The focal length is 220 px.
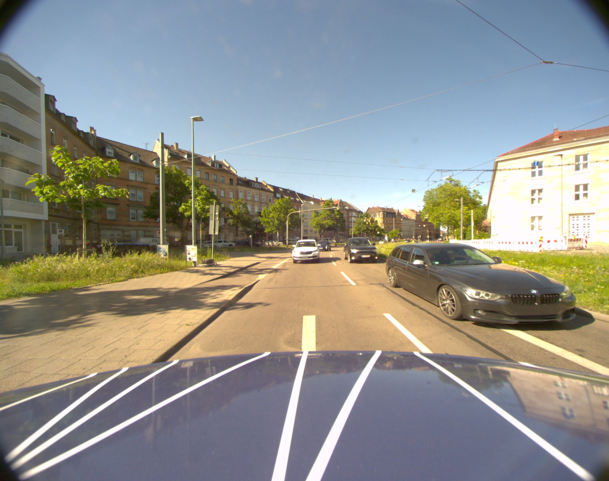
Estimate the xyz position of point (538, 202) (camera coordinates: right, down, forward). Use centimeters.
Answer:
(3085, -500, 2822)

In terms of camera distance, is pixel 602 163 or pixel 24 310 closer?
pixel 24 310

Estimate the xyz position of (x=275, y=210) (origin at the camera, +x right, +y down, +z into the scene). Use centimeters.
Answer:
(-621, -642, 4632)

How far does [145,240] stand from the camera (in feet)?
122

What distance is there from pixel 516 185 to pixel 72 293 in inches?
1701

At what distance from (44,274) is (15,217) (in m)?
22.1

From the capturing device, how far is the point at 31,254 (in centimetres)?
2211

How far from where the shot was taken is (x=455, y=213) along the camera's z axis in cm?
5315

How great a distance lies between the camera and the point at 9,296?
623cm

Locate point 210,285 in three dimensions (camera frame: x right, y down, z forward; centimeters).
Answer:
(-371, 176, 853)

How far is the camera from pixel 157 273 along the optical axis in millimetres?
9647

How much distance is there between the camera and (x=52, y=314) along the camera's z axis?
4.72 meters

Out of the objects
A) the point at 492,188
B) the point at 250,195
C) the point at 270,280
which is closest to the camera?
the point at 270,280

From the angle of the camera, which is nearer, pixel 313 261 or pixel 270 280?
pixel 270 280

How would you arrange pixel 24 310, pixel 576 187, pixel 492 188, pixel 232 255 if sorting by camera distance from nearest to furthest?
1. pixel 24 310
2. pixel 232 255
3. pixel 576 187
4. pixel 492 188

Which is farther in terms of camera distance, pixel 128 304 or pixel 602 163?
pixel 602 163

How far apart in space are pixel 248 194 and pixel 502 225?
53.1 m

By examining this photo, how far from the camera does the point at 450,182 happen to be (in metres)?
56.9

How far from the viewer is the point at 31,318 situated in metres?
4.49

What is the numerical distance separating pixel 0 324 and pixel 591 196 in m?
45.2

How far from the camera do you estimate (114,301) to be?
5.84 metres

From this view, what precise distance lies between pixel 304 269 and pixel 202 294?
253 inches

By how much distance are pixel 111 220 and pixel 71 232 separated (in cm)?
920
